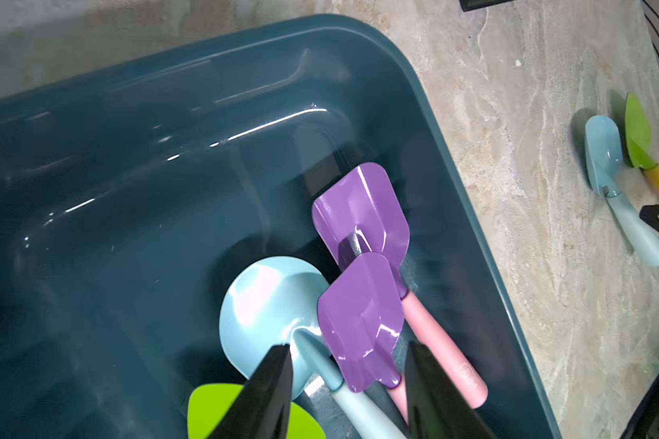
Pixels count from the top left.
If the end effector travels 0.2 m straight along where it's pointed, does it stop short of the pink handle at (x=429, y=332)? no
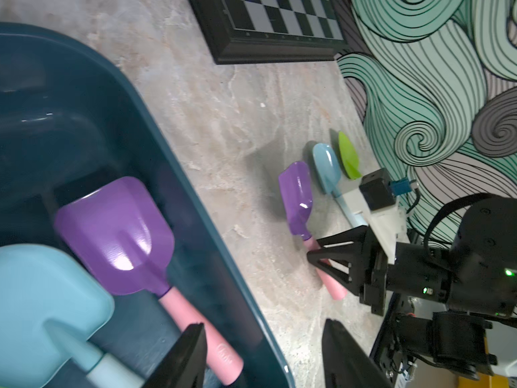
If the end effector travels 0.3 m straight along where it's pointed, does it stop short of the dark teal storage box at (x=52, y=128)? no
